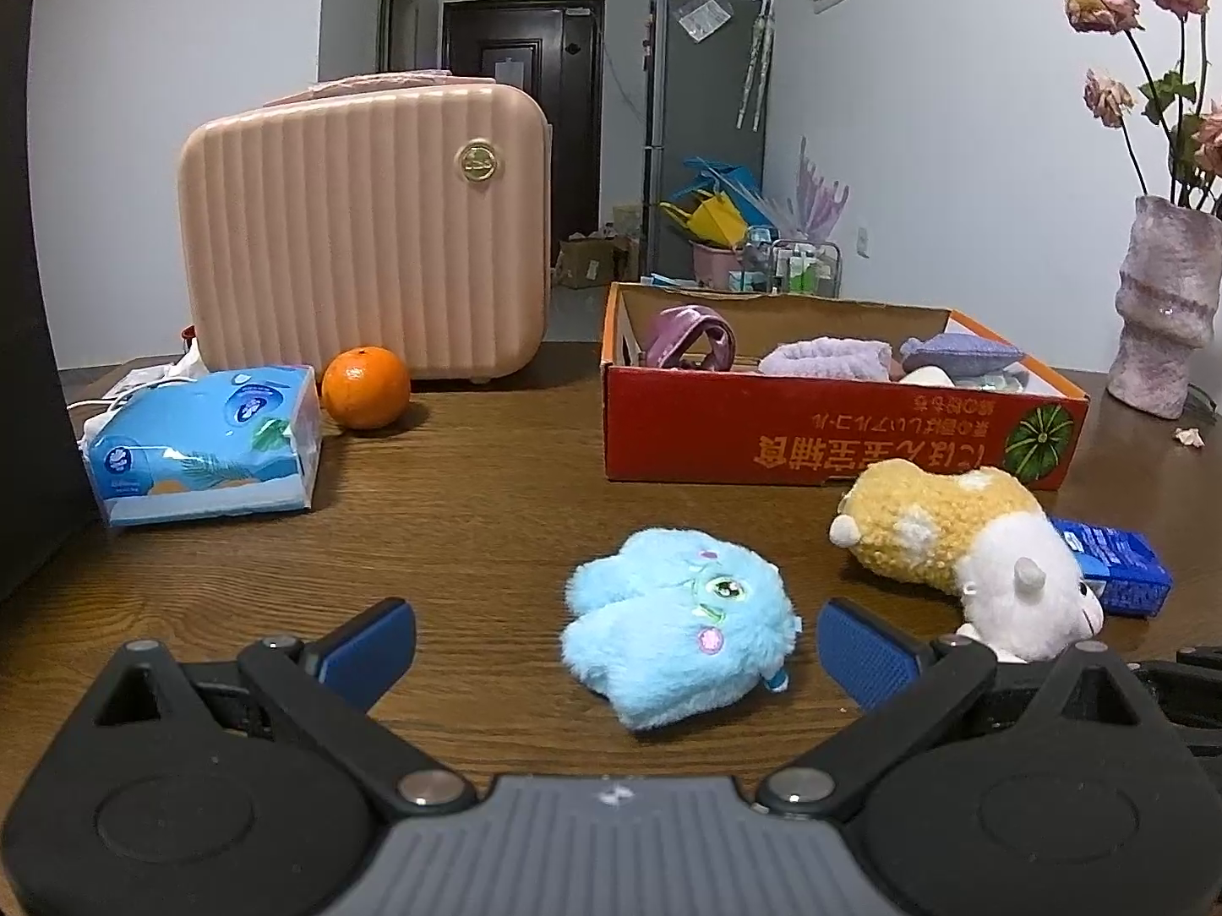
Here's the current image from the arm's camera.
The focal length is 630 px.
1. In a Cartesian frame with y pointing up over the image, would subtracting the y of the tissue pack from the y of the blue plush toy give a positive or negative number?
negative
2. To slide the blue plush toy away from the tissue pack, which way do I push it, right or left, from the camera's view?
right
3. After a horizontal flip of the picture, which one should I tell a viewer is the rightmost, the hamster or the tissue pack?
the tissue pack
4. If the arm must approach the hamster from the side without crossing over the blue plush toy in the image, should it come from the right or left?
right
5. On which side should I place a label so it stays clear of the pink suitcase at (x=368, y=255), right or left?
right
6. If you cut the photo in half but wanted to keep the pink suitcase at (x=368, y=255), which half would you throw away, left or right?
right
